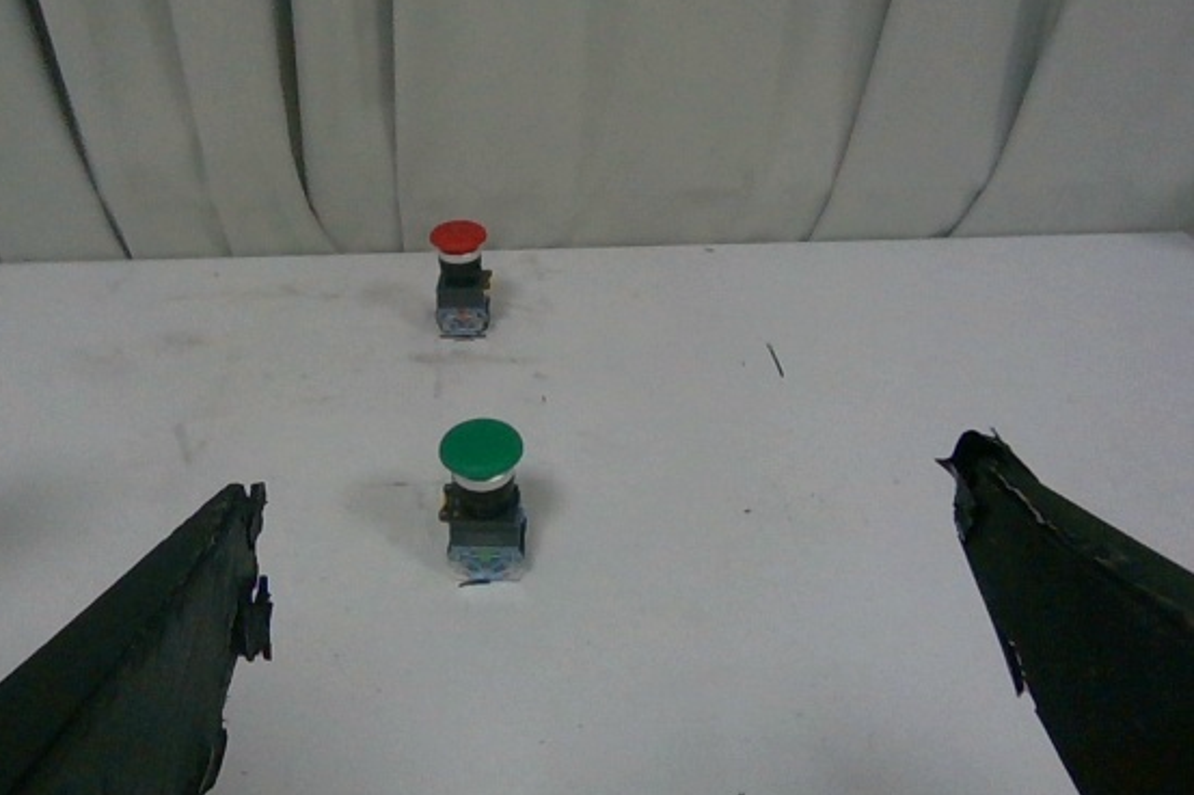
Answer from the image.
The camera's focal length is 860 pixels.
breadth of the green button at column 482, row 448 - 1.4in
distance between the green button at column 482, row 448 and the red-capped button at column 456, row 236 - 8.4in
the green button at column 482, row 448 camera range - 15.1in
